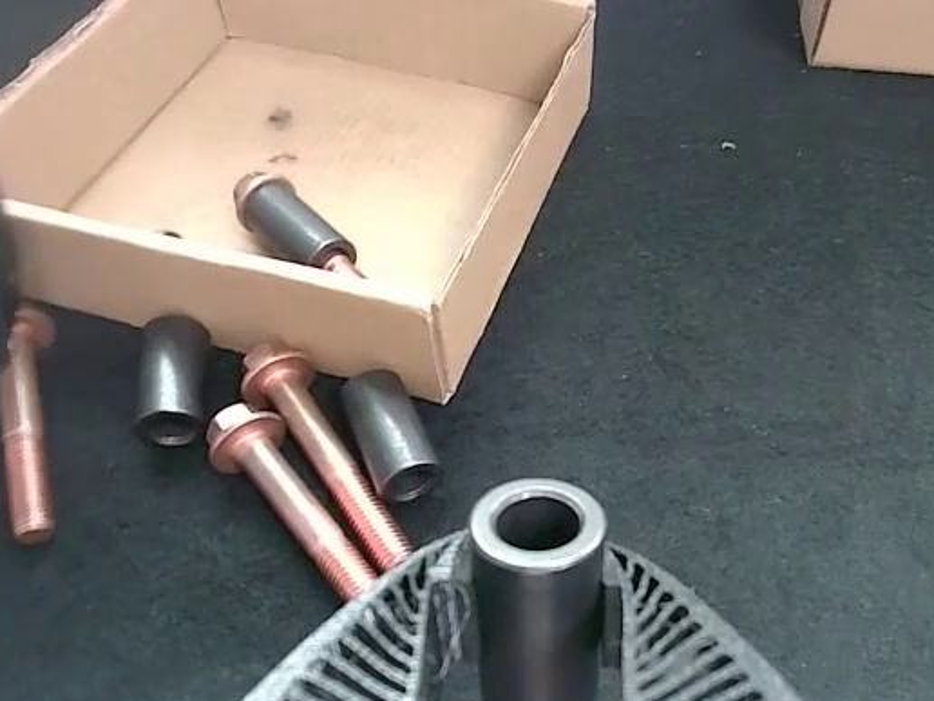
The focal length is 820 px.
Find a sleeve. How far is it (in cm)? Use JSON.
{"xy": [534, 634], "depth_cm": 11.6}
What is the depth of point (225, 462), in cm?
21.1
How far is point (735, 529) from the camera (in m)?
0.216
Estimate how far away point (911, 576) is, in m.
0.210
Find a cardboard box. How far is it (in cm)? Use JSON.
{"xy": [257, 290], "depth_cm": 21.9}
